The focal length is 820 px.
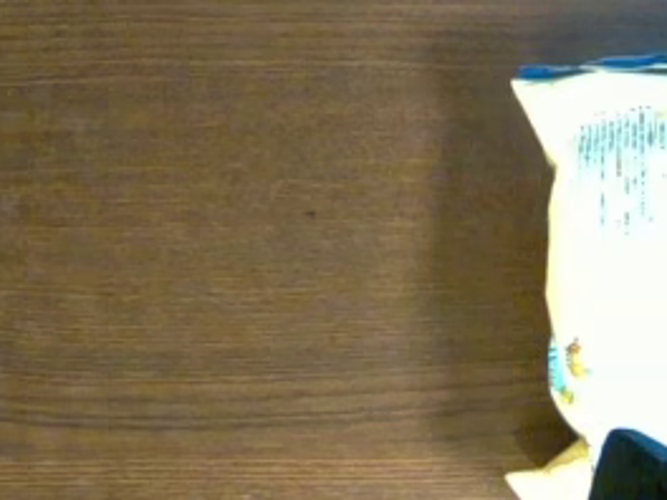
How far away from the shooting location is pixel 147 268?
1.222ft

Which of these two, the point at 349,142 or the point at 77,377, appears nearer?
the point at 77,377

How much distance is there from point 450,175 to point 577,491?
146mm

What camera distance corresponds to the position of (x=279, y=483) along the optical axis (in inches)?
14.33

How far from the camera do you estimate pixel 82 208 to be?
373 millimetres

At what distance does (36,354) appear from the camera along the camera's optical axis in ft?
1.18

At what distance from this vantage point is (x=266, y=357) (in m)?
0.37

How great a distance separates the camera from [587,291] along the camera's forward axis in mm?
342

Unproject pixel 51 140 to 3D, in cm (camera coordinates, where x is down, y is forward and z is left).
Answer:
(-5.3, 37.7, 13.6)

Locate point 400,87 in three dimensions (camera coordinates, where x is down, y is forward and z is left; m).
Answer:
(-0.079, 0.404, -0.031)

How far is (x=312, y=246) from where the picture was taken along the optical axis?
38.5 centimetres

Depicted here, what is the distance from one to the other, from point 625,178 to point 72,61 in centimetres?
25.3

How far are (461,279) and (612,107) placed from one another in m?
0.10

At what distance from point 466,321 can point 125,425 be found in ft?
0.52

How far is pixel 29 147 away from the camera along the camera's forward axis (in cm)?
37.5

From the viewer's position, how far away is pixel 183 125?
0.39 m

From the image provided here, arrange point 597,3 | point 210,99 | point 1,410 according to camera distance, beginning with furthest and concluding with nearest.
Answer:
point 597,3, point 210,99, point 1,410

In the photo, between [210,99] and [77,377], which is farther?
[210,99]

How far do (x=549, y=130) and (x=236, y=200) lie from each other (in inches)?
5.50

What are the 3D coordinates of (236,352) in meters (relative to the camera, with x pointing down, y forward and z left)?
(0.046, 0.371, 0.045)

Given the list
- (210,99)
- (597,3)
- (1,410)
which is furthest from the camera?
(597,3)

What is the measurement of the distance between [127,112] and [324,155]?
97 mm

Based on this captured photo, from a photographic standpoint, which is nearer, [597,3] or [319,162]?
[319,162]
